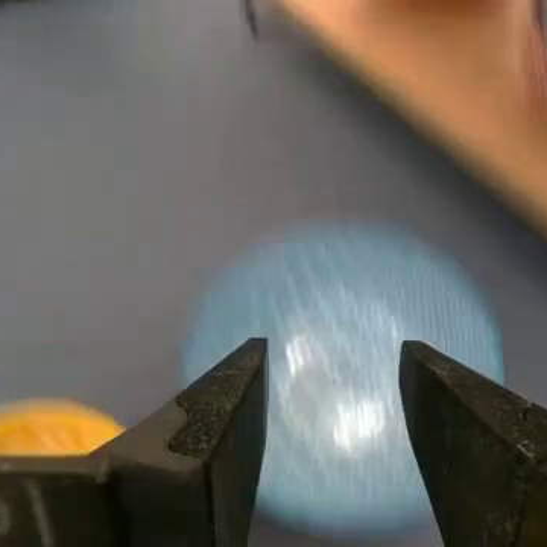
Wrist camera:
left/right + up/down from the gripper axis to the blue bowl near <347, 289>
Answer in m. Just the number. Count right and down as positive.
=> [0.015, 0.028]
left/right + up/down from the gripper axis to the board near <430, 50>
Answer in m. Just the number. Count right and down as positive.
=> [0.076, -0.080]
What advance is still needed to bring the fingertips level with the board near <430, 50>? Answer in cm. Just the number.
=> 23.7
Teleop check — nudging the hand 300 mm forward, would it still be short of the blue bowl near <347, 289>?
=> No
